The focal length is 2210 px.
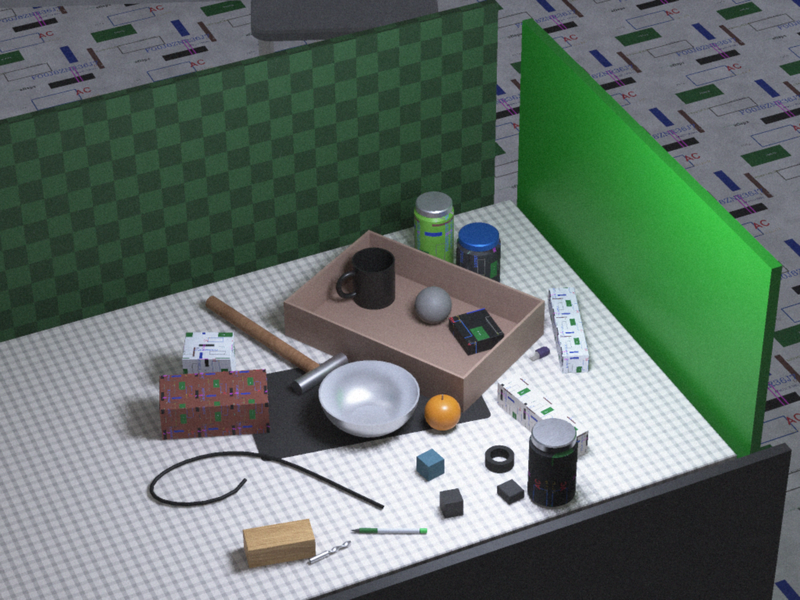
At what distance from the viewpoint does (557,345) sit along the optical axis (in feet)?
12.772

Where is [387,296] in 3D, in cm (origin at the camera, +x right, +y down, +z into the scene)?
(-2.3, -0.6, 398.5)

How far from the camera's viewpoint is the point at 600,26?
6.017 m

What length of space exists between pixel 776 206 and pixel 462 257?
159.0 cm

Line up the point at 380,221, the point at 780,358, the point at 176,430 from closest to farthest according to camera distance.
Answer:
the point at 176,430 → the point at 380,221 → the point at 780,358

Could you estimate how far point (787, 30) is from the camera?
5.993m

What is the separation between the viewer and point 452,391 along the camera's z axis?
12.328ft

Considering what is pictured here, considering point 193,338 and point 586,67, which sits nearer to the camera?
point 193,338

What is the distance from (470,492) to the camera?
361.4 centimetres

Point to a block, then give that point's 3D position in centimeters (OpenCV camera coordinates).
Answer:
[510, 491], at (17.9, 31.1, 358.9)

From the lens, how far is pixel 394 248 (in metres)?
4.045

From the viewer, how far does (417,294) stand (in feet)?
13.219

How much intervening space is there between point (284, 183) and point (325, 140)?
111 millimetres

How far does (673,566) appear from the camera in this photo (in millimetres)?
3562

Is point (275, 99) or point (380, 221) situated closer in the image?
point (275, 99)

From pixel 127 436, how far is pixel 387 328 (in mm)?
520

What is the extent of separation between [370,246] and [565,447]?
73.2 centimetres

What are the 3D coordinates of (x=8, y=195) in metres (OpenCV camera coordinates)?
(-0.687, -0.183, 3.878)
